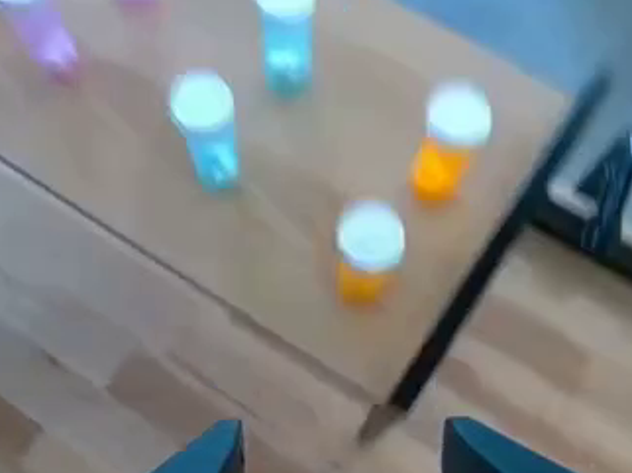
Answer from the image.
Relative to the gripper, where exactly is the pale teal bottle seen at (287,26): left/right, above/below, ahead/behind? Answer: left: 1.4cm, up: 8.5cm, forward: 22.4cm
In end-effector terms, how much left/right and up/down until the tool tip points at the white cap seen at (369,224)? Answer: right: 2.0cm, up: 0.7cm
Is the pink bottle seen at (42,28) located at the right of the gripper, in this picture? Yes or no? Answer: no
How far am I from the orange bottle seen at (458,130), measured at the fingertips? Answer: 19.8cm
depth from camera for the white cap seen at (369,224) Answer: 25.6cm
remaining end effector advance to the pink bottle seen at (42,28)? Answer: 25.3cm
which way in the cam pic up or down so the jaws face the pink bottle seen at (42,28) Answer: up
